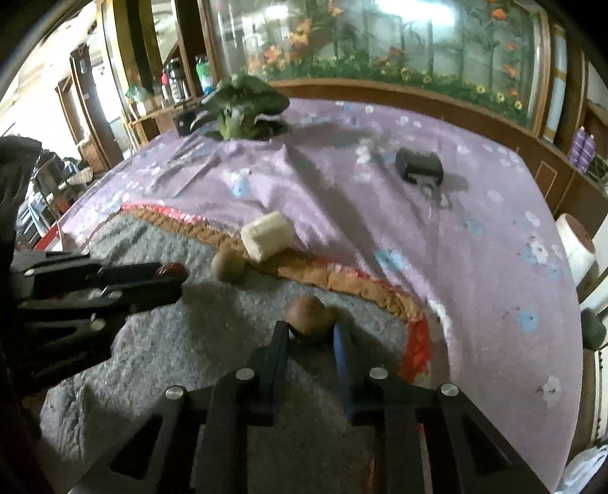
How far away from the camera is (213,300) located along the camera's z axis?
5.84 inches

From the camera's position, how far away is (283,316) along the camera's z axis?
136 mm

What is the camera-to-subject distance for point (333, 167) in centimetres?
24.9

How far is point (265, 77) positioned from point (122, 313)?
56.50 inches

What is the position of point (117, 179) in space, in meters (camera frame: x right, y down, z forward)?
(-0.404, -0.194, 0.354)

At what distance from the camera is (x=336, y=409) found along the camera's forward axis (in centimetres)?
10.1

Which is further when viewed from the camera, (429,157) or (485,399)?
(429,157)

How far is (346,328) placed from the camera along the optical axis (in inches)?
4.29

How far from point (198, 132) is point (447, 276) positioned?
53.4 cm

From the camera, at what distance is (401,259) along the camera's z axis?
0.160m

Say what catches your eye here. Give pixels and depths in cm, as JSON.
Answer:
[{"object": "brown fruit", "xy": [309, 315], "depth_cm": 11.4}]

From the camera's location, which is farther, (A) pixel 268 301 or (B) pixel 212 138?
(B) pixel 212 138

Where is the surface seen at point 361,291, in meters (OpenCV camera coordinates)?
(0.032, 0.012, 0.131)

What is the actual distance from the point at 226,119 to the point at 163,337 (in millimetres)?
330

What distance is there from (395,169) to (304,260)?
0.574 feet

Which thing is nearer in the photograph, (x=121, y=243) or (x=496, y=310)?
(x=496, y=310)

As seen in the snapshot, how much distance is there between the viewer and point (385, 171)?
0.775 feet

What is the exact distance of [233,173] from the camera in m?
0.246
